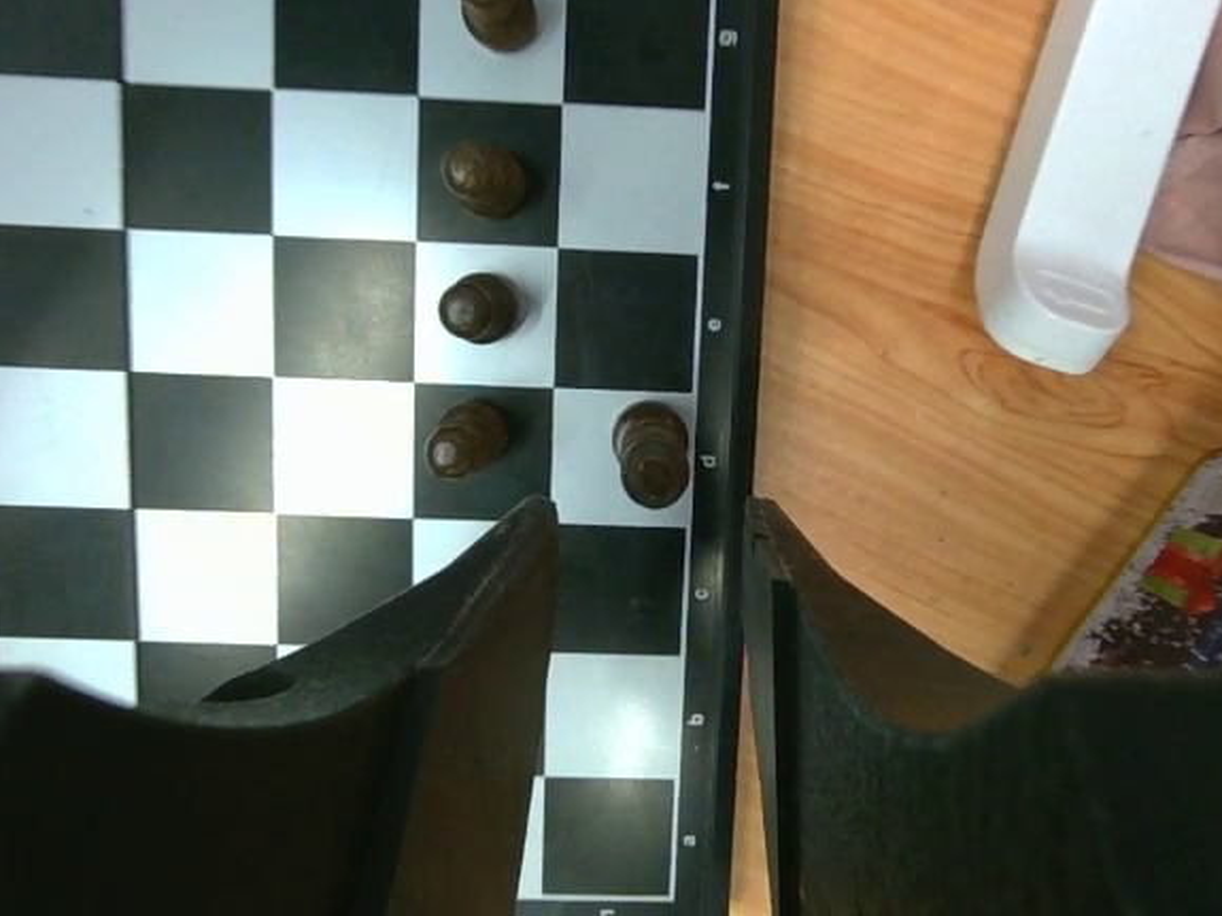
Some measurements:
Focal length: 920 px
Question: If you measured straight from the dark pawn at <647, 432> to the board at <141, 92> with a ruler, what would you get?
Answer: 0.132 metres

Question: the dark pawn at <647, 432>, width
Answer: 0.015 metres

Question: Checking: how far is the board at <141, 92> from my camera right now?
Answer: 0.197 metres

